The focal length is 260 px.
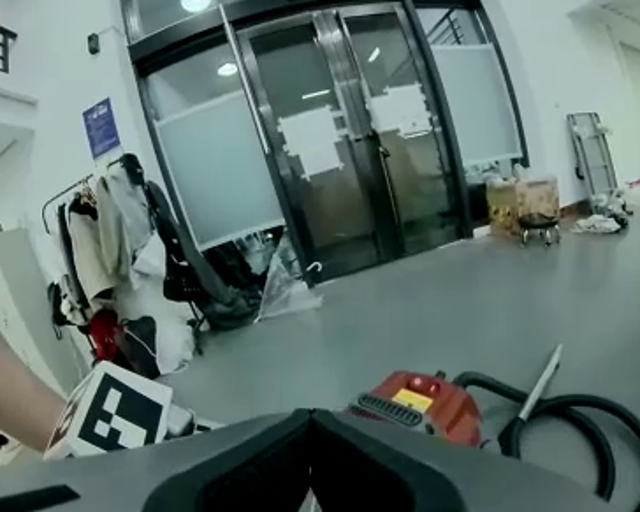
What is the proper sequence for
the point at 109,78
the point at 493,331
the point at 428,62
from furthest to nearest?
the point at 428,62 > the point at 109,78 > the point at 493,331

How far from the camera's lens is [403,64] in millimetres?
2157

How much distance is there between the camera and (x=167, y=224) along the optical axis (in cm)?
175.2

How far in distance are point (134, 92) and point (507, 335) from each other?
3121mm

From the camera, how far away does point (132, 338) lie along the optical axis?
1.46 meters

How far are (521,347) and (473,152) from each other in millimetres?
2161

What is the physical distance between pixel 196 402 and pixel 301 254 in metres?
1.46

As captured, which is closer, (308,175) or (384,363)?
(384,363)

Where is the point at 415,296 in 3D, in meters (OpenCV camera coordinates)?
(0.632, 0.261, 1.685)

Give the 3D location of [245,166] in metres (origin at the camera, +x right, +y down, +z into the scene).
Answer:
(-0.644, -0.789, 2.224)

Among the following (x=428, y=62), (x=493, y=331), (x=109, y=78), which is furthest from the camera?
(x=428, y=62)

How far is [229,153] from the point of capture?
2187mm

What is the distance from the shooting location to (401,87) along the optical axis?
219.6 cm

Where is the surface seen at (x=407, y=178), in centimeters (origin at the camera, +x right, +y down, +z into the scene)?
(79.7, -71.4, 235.8)

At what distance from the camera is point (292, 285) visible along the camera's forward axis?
2.07m

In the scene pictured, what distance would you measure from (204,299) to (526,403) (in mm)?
2013

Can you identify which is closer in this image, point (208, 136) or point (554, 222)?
point (554, 222)

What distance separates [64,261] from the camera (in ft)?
5.09

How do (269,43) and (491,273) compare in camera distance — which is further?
(269,43)

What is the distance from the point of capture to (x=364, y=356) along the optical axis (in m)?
1.25

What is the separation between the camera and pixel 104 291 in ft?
5.14

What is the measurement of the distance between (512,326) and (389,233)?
1470 mm

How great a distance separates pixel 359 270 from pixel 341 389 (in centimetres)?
151.1
